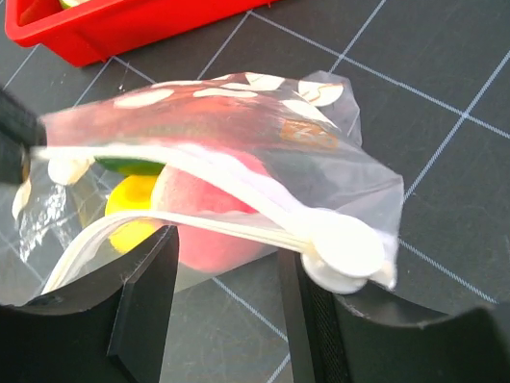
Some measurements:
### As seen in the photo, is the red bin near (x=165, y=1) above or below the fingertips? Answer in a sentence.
The red bin near (x=165, y=1) appears above the fingertips in the photo.

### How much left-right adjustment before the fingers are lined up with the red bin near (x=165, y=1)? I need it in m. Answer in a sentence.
Measured sideways from the fingers, the position of the red bin near (x=165, y=1) is 0.057 m left.

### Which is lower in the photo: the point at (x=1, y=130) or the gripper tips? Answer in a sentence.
The gripper tips are lower in the photo.

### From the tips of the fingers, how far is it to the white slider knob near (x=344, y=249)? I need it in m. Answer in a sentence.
The distance from the fingertips to the white slider knob near (x=344, y=249) is 0.073 m.

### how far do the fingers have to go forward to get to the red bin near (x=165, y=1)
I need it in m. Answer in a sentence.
The red bin near (x=165, y=1) lies ahead of the gripper tips, along the gripper axis, by 0.250 m.

